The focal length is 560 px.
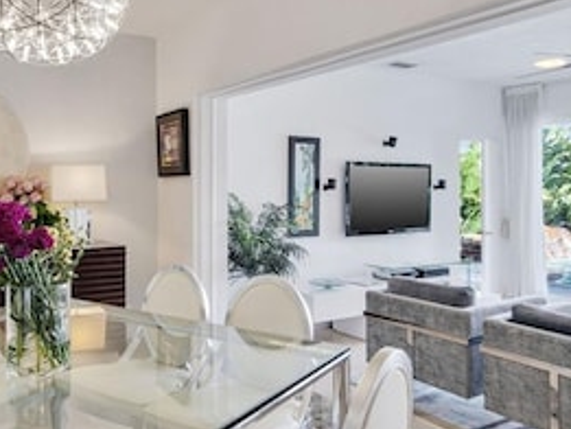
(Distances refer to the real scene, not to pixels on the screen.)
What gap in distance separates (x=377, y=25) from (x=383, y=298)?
1.80 metres

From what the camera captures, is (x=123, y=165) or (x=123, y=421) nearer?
(x=123, y=421)

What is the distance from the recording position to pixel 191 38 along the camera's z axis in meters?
4.35

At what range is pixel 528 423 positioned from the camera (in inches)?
114

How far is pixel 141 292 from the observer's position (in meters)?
4.77

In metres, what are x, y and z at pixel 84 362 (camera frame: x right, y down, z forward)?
(-0.78, 0.57, 2.11)

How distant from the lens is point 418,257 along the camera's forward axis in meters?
6.81

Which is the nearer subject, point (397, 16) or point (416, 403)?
point (397, 16)

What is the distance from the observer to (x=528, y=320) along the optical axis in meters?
2.99

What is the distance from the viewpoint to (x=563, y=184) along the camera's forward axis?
740 cm

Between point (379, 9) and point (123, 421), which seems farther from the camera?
point (379, 9)

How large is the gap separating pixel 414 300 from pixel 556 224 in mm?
4684

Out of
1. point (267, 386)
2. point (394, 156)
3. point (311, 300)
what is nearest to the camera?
point (267, 386)

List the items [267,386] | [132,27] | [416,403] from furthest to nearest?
[132,27] → [416,403] → [267,386]

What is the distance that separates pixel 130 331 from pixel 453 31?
1982 mm

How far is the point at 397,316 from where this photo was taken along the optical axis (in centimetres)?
367

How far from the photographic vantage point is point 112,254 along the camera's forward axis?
4.21 metres

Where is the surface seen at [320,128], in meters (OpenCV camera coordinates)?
(0.35, -0.89, 5.95)

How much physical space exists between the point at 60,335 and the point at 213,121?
8.75ft

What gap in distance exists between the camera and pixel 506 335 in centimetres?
300

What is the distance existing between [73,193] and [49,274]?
2384 mm

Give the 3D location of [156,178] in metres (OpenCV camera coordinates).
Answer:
(-1.14, -0.30, 4.85)

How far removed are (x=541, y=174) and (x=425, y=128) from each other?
1.68 meters
